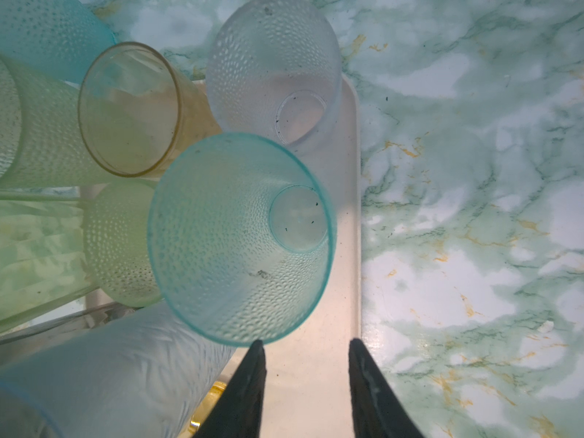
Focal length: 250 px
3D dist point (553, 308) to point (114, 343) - 11.0in
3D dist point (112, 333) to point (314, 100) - 7.6in
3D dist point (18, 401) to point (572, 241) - 12.0in
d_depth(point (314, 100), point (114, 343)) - 2.6in
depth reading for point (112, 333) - 5.3in
